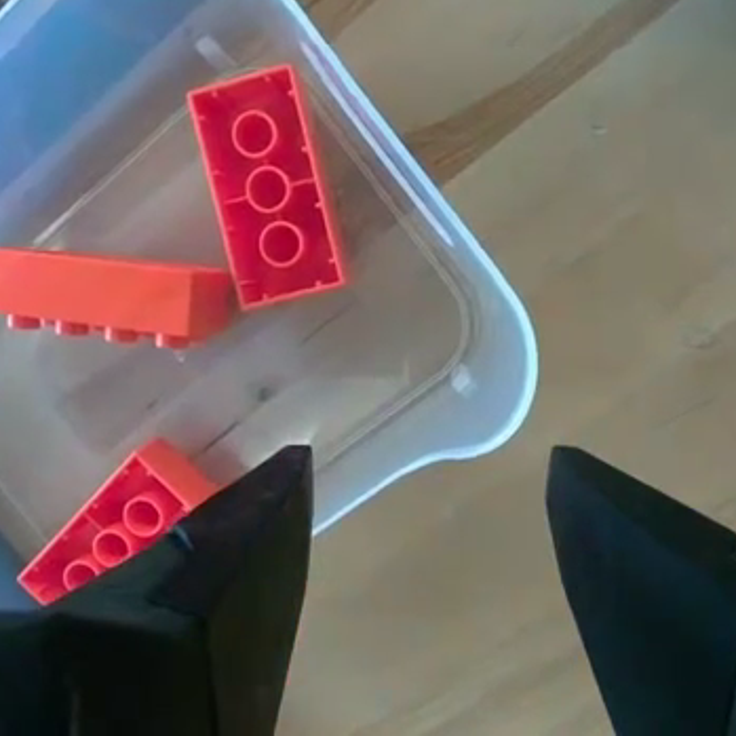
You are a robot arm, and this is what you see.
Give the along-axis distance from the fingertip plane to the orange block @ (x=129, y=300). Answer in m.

About 0.092 meters

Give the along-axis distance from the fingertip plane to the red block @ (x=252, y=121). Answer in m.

About 0.113 meters

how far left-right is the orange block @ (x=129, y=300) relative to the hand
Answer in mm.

82 millimeters to the left

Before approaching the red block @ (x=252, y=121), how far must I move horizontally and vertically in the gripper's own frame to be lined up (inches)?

1.9 inches to the left; 2.1 inches up

